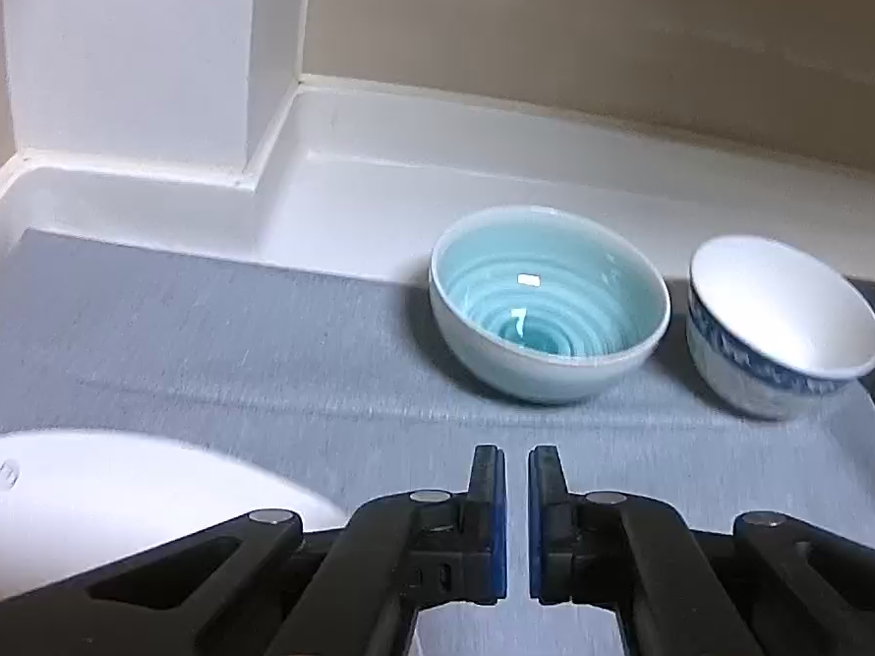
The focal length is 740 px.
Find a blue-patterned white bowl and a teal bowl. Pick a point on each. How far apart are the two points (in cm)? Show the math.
Blue-patterned white bowl: at (783, 327), depth ≈ 41.8 cm
Teal bowl: at (549, 303), depth ≈ 39.8 cm
Offset in the image plane ≈ 14.1 cm
Depth offset = 41.8 - 39.8 = 2.0 cm
Distance = √(offset in the image plane² + depth offset²) = √(14.1² + 2.0²) = 14.2 cm
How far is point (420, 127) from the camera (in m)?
0.518
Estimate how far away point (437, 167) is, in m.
0.536
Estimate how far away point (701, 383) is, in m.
0.401
